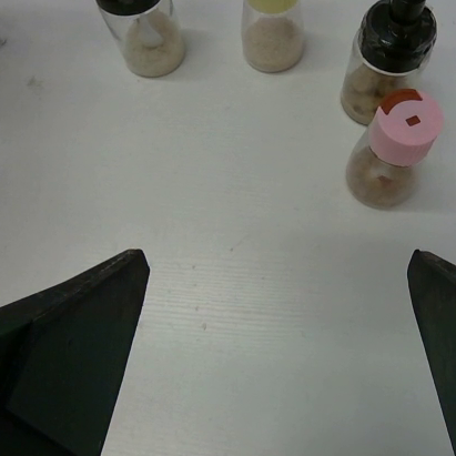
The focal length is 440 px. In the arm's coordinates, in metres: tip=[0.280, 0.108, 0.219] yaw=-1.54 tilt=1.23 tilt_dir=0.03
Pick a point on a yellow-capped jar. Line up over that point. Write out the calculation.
Yellow-capped jar: pixel (273, 9)
Spot straight below the gripper: (280, 322)
Gap right in the picture ≈ -0.004 m
Gap up in the picture ≈ 0.247 m
Picture right, in the arm's axes = (cos(yaw), sin(yaw)) = (cos(-1.54), sin(-1.54)) = (0.031, -1.000)
Picture up, in the arm's axes = (-sin(yaw), cos(yaw)) = (1.000, 0.031)
Move = gap right * picture right + gap up * picture up = -0.004 * (0.031, -1.000) + 0.247 * (1.000, 0.031) = (0.247, 0.012) m
New position = tip + move = (0.280, 0.108) + (0.247, 0.012) = (0.527, 0.120) m
Length of the move = sqrt(0.247^2 + 0.012^2) = 0.247 m
Already lined up (within 0.02 m)? 0.247 >= 0.02, so no
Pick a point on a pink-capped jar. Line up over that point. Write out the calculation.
Pink-capped jar: pixel (395, 150)
Spot straight below the gripper: (280, 322)
Gap right in the picture ≈ 0.080 m
Gap up in the picture ≈ 0.107 m
Picture right, in the arm's axes = (cos(yaw), sin(yaw)) = (cos(-1.54), sin(-1.54)) = (0.031, -1.000)
Picture up, in the arm's axes = (-sin(yaw), cos(yaw)) = (1.000, 0.031)
Move = gap right * picture right + gap up * picture up = 0.080 * (0.031, -1.000) + 0.107 * (1.000, 0.031) = (0.109, -0.077) m
New position = tip + move = (0.280, 0.108) + (0.109, -0.077) = (0.389, 0.031) m
Length of the move = sqrt(0.109^2 + (-0.077)^2) = 0.133 m
Already lined up (within 0.02 m)? 0.133 >= 0.02, so no
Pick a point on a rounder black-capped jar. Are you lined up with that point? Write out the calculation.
Rounder black-capped jar: pixel (389, 61)
Spot straight below the gripper: (280, 322)
Gap right in the picture ≈ 0.085 m
Gap up in the picture ≈ 0.182 m
Picture right, in the arm's axes = (cos(yaw), sin(yaw)) = (cos(-1.54), sin(-1.54)) = (0.031, -1.000)
Picture up, in the arm's axes = (-sin(yaw), cos(yaw)) = (1.000, 0.031)
Move = gap right * picture right + gap up * picture up = 0.085 * (0.031, -1.000) + 0.182 * (1.000, 0.031) = (0.185, -0.079) m
New position = tip + move = (0.280, 0.108) + (0.185, -0.079) = (0.465, 0.029) m
Length of the move = sqrt(0.185^2 + (-0.079)^2) = 0.201 m
Lined up (within 0.02 m)? 0.201 >= 0.02, so no
